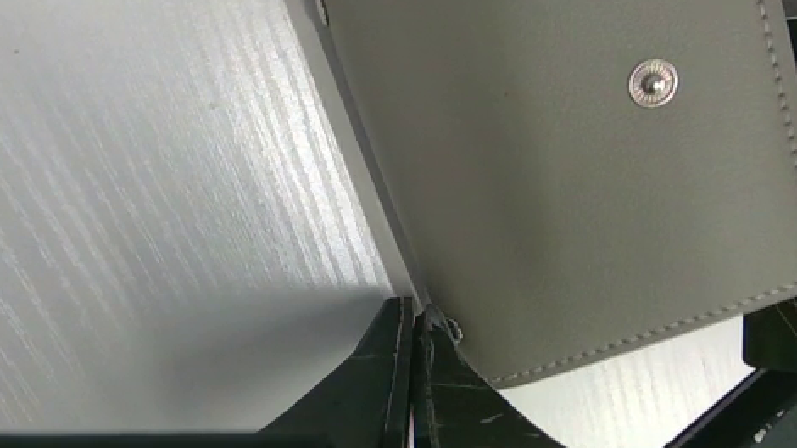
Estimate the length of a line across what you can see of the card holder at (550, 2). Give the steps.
True span ≈ 8.0 cm
Edge pixels: (369, 150), (782, 16)
Span in the image = sqrt((782 - 369)^2 + (150 - 16)^2) = 434 px
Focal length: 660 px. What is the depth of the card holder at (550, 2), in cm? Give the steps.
Depth = focal length * true span / span in the image = 660 * 8.0 / 434 = 12.2 cm
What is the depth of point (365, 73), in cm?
13.0
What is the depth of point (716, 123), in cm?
12.3
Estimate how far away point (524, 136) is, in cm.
12.8
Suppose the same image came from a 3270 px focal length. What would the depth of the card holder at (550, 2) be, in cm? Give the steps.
Depth = focal length * true span / span in the image = 3270 * 8.0 / 434 = 60.3 cm
